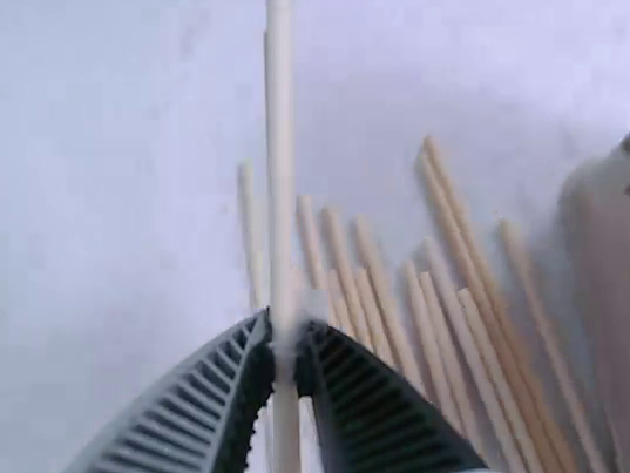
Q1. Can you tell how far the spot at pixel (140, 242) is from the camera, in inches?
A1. 9.3

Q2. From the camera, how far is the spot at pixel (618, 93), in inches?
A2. 9.0

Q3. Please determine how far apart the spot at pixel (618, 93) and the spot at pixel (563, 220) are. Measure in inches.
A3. 2.5

